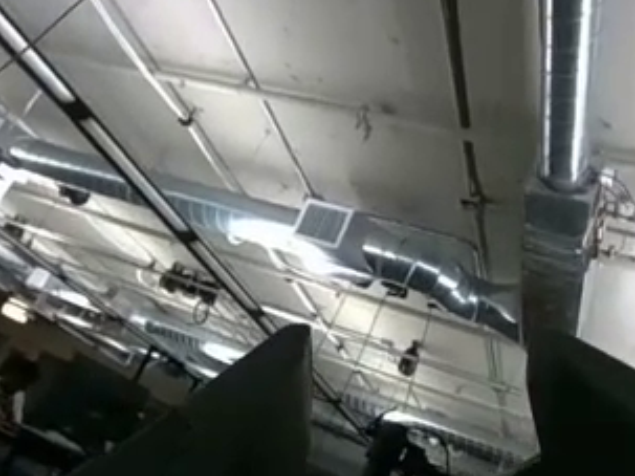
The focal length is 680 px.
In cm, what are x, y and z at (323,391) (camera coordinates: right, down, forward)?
(5.6, 114.3, 509.4)

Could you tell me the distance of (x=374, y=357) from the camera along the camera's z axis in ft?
16.719

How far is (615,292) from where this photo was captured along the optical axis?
11.072 ft

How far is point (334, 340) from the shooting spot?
5.155 metres

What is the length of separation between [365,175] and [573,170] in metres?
1.264

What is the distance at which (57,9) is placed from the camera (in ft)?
10.922

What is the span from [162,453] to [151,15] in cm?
329.4

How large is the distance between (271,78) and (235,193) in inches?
48.40

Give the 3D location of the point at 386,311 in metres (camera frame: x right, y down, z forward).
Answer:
(0.488, 0.508, 4.703)

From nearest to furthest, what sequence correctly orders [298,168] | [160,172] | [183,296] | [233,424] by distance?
[233,424], [298,168], [160,172], [183,296]

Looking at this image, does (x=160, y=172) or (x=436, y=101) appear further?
(x=160, y=172)

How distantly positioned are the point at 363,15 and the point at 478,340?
2.587 metres

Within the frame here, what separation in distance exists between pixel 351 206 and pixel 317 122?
722 mm

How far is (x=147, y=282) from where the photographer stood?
5.304 metres

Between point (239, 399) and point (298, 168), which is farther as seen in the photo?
point (298, 168)

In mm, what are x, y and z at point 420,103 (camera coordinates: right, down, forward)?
(443, -573, 2876)

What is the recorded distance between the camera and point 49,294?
5.082m

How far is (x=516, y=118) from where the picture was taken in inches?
106.71

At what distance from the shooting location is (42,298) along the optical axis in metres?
5.071

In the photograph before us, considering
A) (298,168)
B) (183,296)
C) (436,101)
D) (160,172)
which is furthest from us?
(183,296)

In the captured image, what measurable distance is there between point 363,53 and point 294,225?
4.776ft

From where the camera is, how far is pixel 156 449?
0.067 meters

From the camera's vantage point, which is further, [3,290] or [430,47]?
[3,290]
